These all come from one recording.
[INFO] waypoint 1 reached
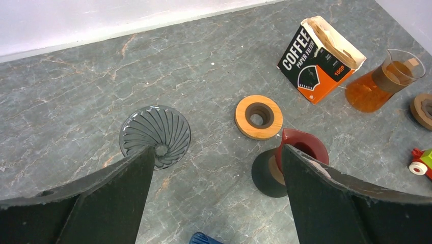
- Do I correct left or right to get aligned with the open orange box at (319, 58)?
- The answer is right.
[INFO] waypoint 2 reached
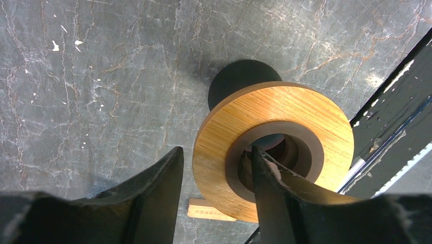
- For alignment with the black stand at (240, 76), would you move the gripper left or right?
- Right, that's it.
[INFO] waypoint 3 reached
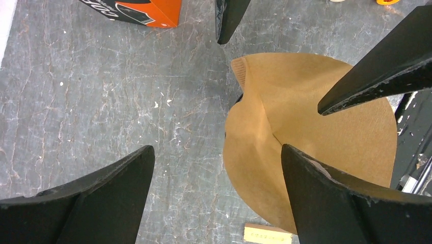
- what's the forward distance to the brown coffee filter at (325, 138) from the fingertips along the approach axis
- Still 11 millimeters.
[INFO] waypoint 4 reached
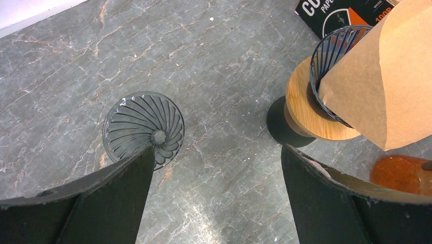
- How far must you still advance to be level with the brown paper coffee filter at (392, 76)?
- Something like 22 millimeters.
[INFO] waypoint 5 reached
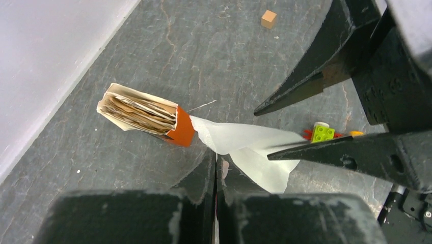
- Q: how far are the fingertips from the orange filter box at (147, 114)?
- About 248 millimeters from the orange filter box at (147, 114).
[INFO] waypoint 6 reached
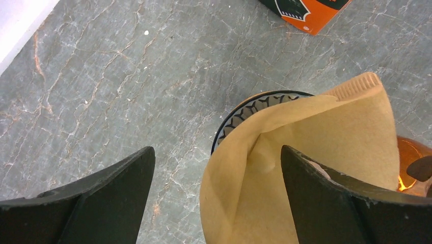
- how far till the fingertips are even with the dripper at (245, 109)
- 16 millimeters or so.
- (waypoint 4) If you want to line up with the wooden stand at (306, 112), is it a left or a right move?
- The wooden stand at (306, 112)? right.
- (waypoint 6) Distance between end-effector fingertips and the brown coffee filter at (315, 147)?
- Estimated at 65 millimeters.
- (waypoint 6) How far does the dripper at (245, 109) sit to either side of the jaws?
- Estimate: 19 millimeters right.
